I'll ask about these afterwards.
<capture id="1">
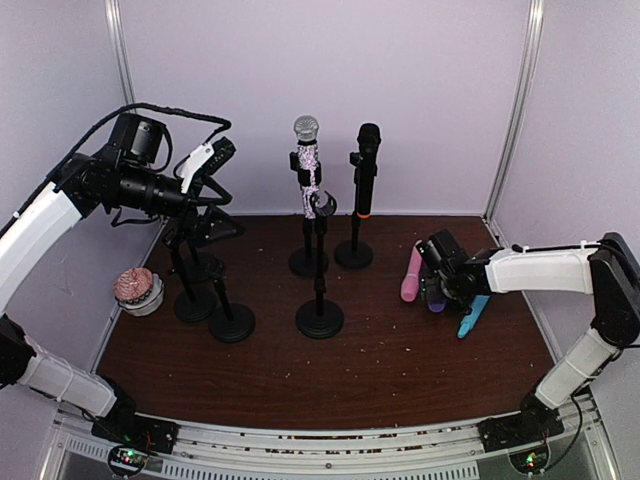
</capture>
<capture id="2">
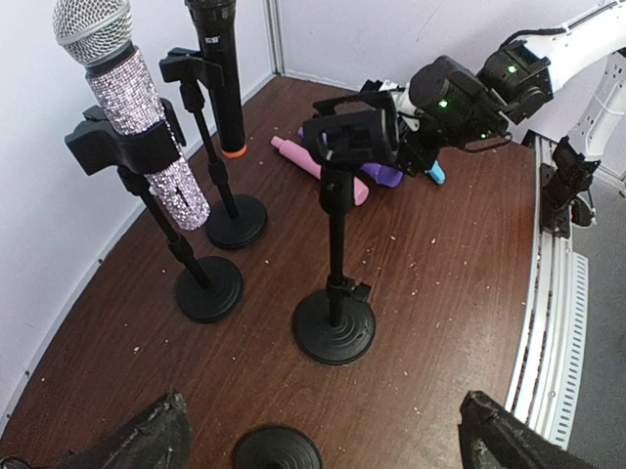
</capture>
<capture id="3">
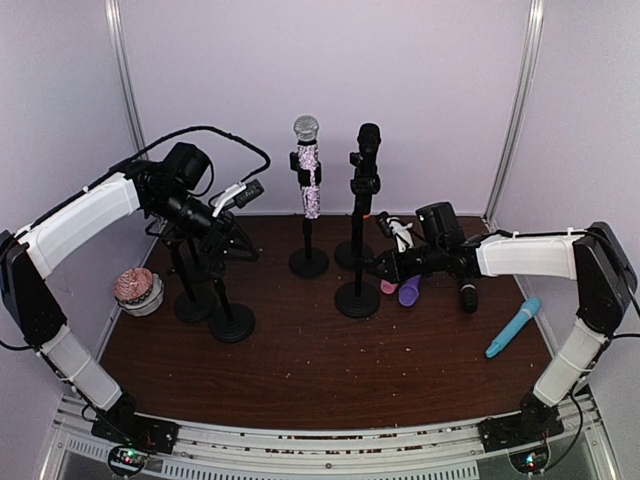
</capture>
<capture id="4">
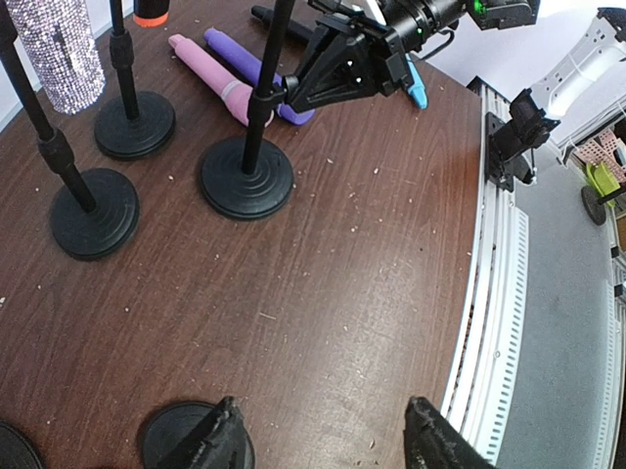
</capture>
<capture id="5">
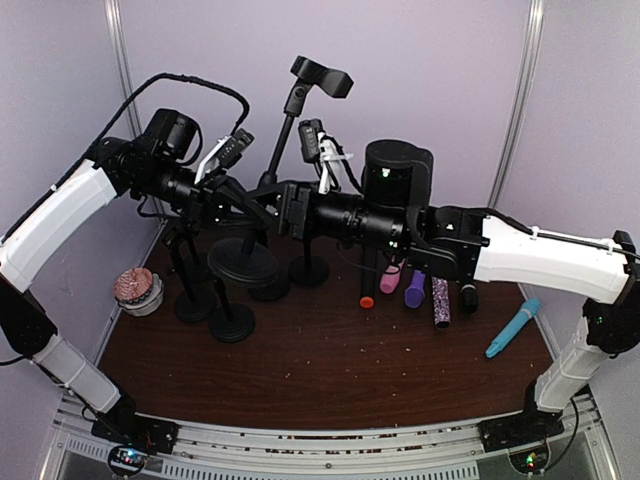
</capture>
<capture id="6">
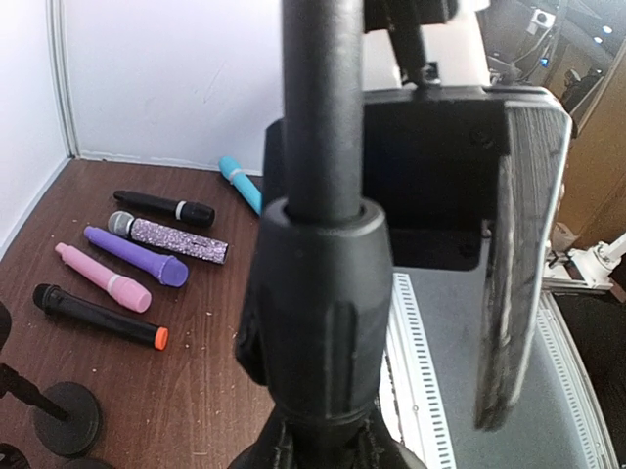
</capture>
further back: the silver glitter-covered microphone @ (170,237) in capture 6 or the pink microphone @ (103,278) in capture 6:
the silver glitter-covered microphone
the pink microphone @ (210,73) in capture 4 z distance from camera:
0.392 m
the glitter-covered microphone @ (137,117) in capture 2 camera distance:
0.189 m
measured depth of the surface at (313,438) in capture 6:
0.064 m
